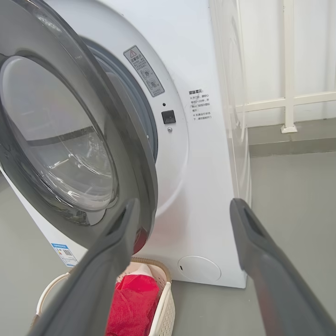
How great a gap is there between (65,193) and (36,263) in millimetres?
485

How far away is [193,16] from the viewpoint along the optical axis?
11.05 inches

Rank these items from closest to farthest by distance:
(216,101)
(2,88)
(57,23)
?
(57,23) < (216,101) < (2,88)

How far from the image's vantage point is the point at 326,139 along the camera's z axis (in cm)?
92.1

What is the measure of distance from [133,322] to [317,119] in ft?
3.74

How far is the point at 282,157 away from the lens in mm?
1003

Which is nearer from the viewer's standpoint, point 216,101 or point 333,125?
point 216,101

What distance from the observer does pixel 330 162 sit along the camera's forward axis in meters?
0.88

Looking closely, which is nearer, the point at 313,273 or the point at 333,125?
the point at 313,273

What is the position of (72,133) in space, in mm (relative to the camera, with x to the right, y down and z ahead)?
(-193, -71, 466)

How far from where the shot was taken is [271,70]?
96.8 centimetres

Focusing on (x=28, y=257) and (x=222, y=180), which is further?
(x=28, y=257)

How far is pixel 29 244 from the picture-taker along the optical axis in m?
0.93

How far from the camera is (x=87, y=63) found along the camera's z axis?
0.23m

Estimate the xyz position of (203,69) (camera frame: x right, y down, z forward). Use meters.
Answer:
(0.048, -0.135, 0.309)

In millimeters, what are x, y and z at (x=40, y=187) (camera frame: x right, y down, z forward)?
(-285, 44, 518)

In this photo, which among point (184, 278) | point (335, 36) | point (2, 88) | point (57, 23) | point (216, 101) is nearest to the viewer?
point (57, 23)

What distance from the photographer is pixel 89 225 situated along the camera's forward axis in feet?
1.55

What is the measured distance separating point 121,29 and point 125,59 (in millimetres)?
41

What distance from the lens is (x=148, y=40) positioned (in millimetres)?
313

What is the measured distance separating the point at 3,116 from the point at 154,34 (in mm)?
368

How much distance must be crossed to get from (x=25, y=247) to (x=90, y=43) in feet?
2.88

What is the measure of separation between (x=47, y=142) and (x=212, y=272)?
465 millimetres
